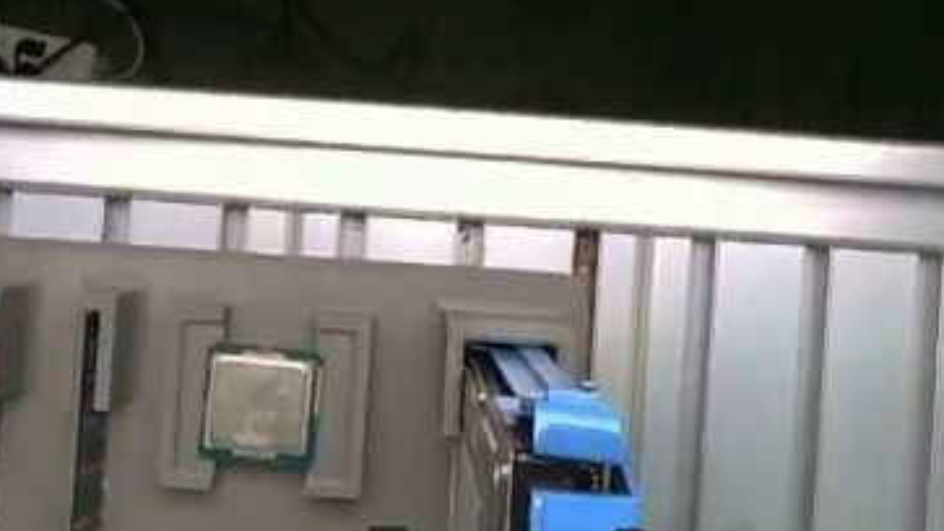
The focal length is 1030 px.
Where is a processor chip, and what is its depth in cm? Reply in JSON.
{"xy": [261, 389], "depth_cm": 32.4}
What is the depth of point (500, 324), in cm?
33.0
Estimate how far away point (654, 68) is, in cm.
117.8
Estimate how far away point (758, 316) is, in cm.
35.1
